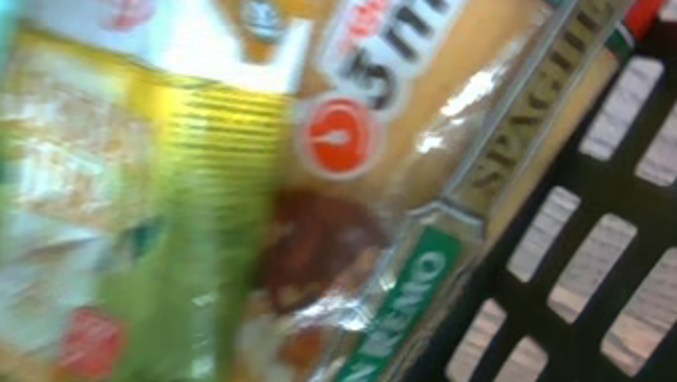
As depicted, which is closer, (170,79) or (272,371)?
(170,79)

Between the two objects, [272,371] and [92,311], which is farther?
[272,371]

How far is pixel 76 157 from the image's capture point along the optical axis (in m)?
0.139

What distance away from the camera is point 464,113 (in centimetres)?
16.0

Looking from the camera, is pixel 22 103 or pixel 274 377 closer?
pixel 22 103

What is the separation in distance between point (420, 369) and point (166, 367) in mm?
95

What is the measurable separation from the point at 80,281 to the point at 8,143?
36 mm

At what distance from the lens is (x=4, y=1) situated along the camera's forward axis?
15.5cm

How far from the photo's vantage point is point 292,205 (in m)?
0.161

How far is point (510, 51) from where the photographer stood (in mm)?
158

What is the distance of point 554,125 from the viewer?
168 mm

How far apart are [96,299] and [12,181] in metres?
0.034

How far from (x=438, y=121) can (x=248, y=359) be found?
0.247 feet

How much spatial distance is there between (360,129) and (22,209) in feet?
0.268

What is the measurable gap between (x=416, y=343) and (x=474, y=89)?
0.221 ft

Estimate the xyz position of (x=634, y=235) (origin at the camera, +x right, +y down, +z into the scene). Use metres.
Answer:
(0.065, 0.010, 0.156)

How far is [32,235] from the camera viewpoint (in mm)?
142

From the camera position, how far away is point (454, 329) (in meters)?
0.203

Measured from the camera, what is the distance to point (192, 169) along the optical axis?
0.138 m

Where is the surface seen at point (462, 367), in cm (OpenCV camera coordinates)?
(3.6, 5.1, 19.2)

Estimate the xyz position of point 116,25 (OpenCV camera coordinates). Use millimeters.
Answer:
(-46, -34, 132)
